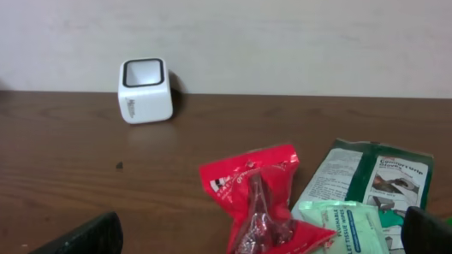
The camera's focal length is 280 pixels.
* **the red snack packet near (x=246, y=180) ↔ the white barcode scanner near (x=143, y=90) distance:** 29.5 centimeters
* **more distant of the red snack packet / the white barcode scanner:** The white barcode scanner
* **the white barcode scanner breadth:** 8.4 centimeters
